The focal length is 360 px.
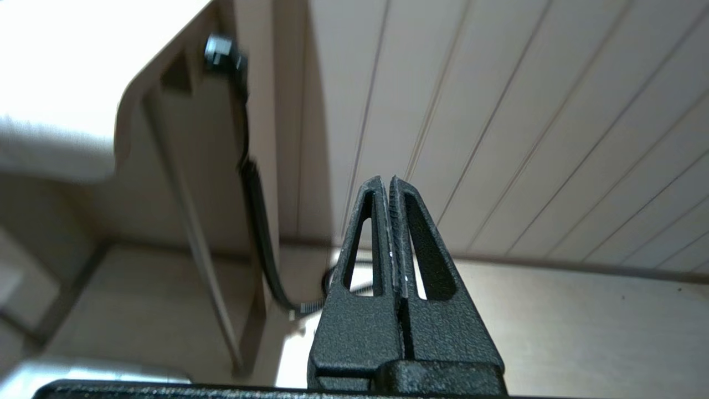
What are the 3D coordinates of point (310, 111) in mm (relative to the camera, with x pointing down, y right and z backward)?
(-177, -92, -729)

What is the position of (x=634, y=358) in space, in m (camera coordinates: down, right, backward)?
(0.431, 0.748, -0.955)

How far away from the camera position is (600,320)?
1023mm

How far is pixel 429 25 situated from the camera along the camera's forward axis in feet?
1.95

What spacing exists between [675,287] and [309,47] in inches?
52.01

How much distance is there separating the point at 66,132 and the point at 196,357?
0.80 metres

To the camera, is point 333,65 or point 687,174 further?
point 687,174

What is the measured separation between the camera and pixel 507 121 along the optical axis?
0.74 m

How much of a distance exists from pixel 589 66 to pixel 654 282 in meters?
0.88

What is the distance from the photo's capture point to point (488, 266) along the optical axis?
1.11 metres

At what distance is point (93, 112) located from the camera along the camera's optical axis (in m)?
0.24

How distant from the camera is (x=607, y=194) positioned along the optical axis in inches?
34.65

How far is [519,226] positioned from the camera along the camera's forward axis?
0.99 metres

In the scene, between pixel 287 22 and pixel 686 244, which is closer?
pixel 287 22

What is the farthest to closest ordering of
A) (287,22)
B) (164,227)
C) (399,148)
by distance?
(164,227) > (399,148) > (287,22)

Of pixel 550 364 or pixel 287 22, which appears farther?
pixel 550 364

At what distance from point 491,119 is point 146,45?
63.2 cm

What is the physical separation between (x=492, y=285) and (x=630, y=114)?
570 mm

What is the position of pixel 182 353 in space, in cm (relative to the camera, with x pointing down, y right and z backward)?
(38.1, -42.8, -88.0)

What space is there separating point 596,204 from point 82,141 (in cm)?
104.1

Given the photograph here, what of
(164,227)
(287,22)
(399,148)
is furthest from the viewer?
(164,227)

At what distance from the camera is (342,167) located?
84.3 cm

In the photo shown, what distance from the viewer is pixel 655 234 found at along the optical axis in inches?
38.72
